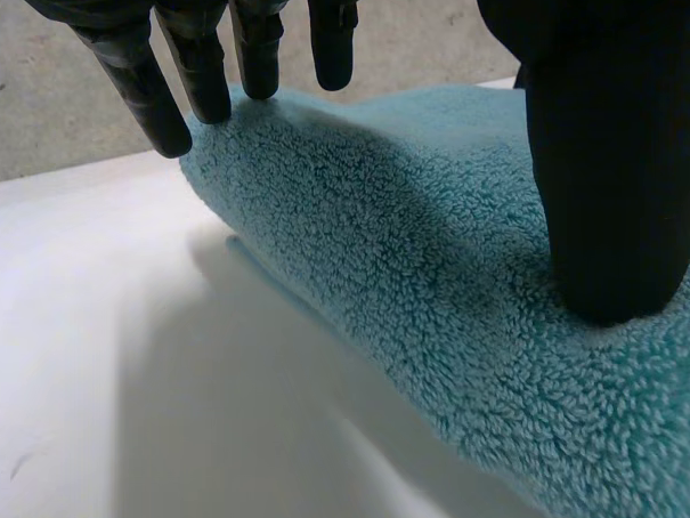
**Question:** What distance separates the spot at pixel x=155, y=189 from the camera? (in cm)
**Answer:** Its depth is about 44cm.

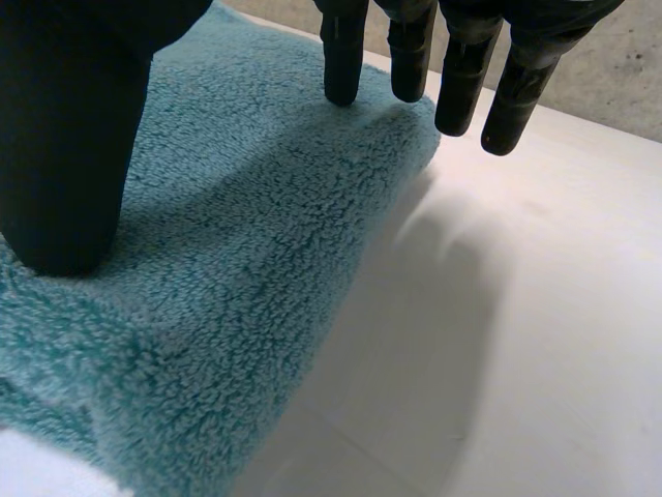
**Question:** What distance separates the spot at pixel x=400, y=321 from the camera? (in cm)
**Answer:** Its depth is about 25cm.

